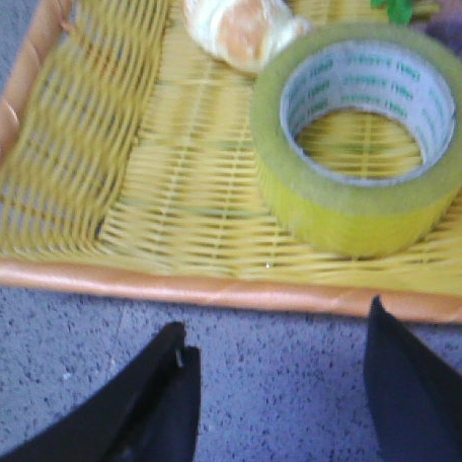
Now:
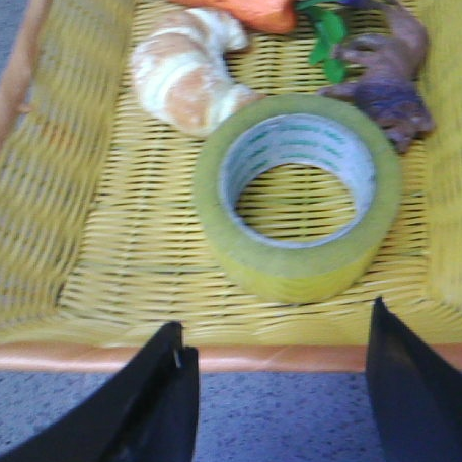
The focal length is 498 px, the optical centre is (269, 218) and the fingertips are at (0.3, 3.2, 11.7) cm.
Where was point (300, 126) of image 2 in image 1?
[370, 56]
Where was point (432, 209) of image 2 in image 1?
out of view
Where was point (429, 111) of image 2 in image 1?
out of view
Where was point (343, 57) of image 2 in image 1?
out of view
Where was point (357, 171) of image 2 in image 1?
[429, 113]
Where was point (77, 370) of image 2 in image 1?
[120, 296]
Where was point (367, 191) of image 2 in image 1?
[443, 132]
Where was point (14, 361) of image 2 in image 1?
[54, 279]
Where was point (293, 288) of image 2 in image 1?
[355, 236]
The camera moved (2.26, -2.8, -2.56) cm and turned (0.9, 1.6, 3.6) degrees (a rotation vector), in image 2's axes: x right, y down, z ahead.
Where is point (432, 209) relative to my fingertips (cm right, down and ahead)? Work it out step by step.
Same point in image 1: out of view, so can't triangulate
Estimated depth: about 30.6 cm
Right of the camera = (x - centre x) * depth / focal length = (432 - 269) * 30.6 / 498 = 10.0 cm
Down from the camera = (y - centre y) * depth / focal length = (209 - 218) * 30.6 / 498 = -0.6 cm
Offset = (right, down, depth) - fingertips = (10.0, -0.6, 30.6) - (0.3, 3.2, 11.7) = (9.7, -3.8, 18.9) cm
Is that point where the fingertips would close? no
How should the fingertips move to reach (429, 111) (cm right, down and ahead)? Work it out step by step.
Same point in image 1: out of view, so can't triangulate
Estimated depth: about 31.9 cm
Right of the camera = (x - centre x) * depth / focal length = (429 - 269) * 31.9 / 498 = 10.2 cm
Down from the camera = (y - centre y) * depth / focal length = (111 - 218) * 31.9 / 498 = -6.9 cm
Offset = (right, down, depth) - fingertips = (10.2, -6.9, 31.9) - (0.3, 3.2, 11.7) = (9.9, -10.1, 20.2) cm
Is that point where the fingertips would close? no
